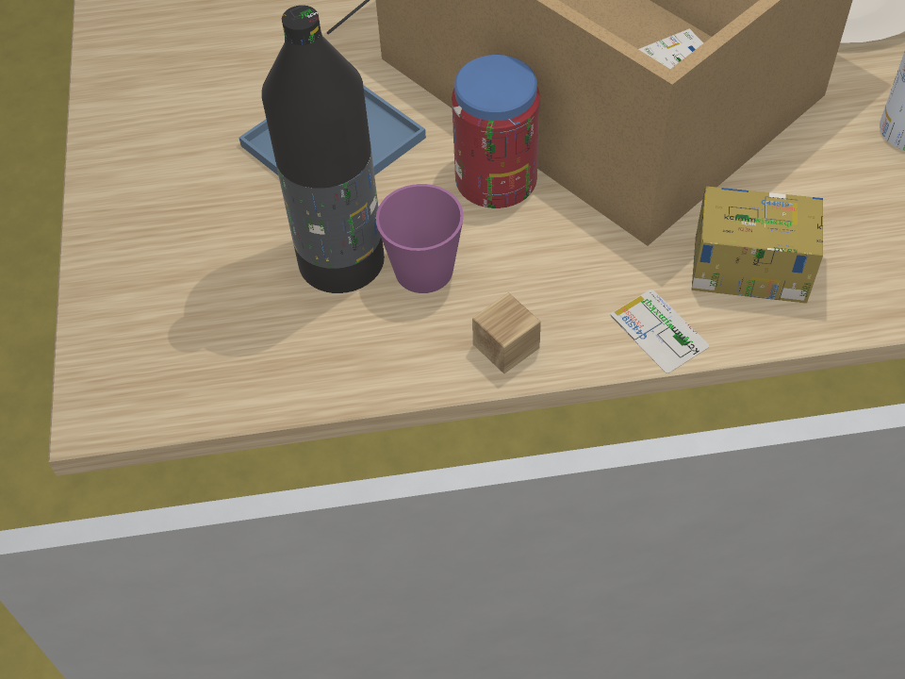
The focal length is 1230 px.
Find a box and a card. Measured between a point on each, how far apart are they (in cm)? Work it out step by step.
Box: pixel (758, 244), depth ≈ 114.3 cm
Card: pixel (659, 331), depth ≈ 118.1 cm
Difference across the image ≈ 11.8 cm
Depth difference = 118.1 - 114.3 = 3.8 cm
Total distance = sqrt(difference across the image^2 + depth difference^2) = sqrt(11.8^2 + 3.8^2) = 12.4 cm
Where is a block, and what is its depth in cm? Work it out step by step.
Position in the image: (506, 333)
Edges: (483, 309), (529, 355)
Span in the image = sqrt((529 - 483)^2 + (355 - 309)^2) = 65 px
True span ≈ 6.2 cm
Depth = focal length * true span / span in the image = 1230 * 6.2 / 65 = 117.3 cm
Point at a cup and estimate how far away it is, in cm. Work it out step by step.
Position in the image: (420, 228)
Edges: (408, 186), (445, 285)
Span in the image = sqrt((445 - 408)^2 + (285 - 186)^2) = 106 px
True span ≈ 10.3 cm
Depth = focal length * true span / span in the image = 1230 * 10.3 / 106 = 119.5 cm
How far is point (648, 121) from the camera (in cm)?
111.9
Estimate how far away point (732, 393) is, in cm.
220.5
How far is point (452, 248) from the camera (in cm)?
117.0
